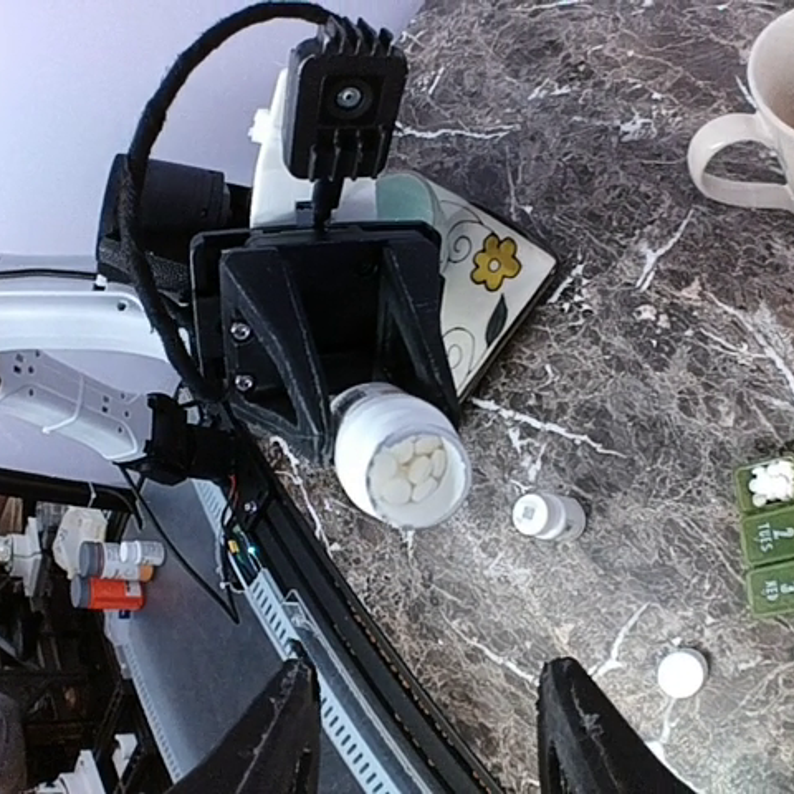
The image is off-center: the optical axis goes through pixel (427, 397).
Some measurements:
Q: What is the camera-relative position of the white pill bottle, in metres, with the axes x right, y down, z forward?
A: (-0.005, 0.015, 0.131)
